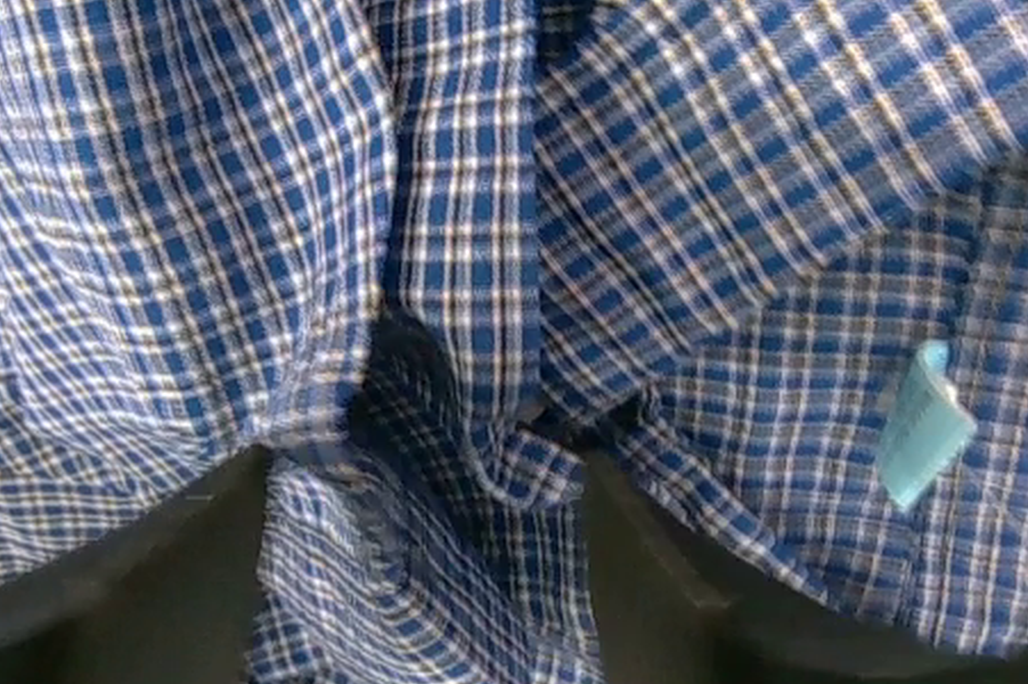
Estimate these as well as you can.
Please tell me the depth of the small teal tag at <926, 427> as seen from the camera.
143 millimeters
